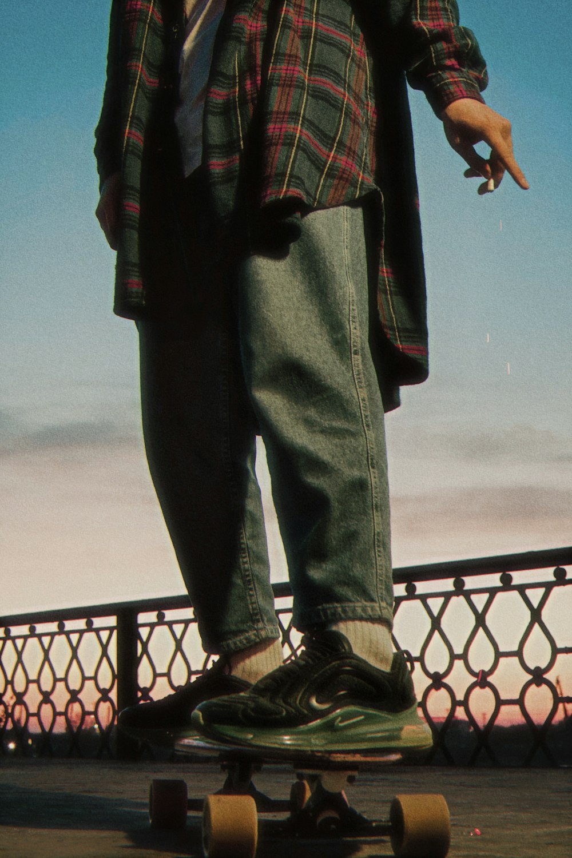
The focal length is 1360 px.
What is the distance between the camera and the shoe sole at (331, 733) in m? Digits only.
1.61
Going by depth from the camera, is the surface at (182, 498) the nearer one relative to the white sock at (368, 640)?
No.
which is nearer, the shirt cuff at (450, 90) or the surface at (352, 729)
surface at (352, 729)
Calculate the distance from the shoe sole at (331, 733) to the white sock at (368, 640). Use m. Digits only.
0.14
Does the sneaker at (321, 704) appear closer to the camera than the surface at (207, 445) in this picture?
Yes.
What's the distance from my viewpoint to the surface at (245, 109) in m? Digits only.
1.94
